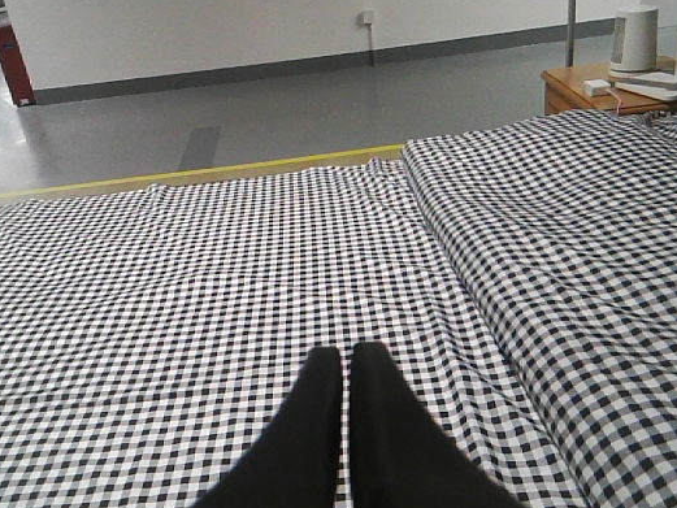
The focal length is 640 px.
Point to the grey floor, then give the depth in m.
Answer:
[246,114], 3.753 m

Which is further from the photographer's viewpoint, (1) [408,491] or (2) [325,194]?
(2) [325,194]

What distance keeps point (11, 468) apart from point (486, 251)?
658 millimetres

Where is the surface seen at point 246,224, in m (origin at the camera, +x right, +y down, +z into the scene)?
(-0.181, -0.058, 1.258)

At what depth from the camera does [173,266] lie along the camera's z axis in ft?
3.718

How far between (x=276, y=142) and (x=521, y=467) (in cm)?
277.8

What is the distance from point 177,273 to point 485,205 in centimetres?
53.6

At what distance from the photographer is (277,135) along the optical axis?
3.364 metres

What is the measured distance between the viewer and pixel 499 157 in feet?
4.040

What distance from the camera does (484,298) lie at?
0.872m

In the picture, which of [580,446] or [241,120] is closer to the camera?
[580,446]

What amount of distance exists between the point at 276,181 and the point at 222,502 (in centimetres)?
138.3

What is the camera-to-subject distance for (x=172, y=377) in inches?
33.61

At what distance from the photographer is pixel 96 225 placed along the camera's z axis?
1.344 meters

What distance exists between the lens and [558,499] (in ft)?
2.036

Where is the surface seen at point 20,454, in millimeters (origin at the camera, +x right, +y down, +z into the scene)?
(-367, 231, 763)

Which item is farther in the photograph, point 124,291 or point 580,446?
point 124,291

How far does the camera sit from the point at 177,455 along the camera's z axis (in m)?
0.727
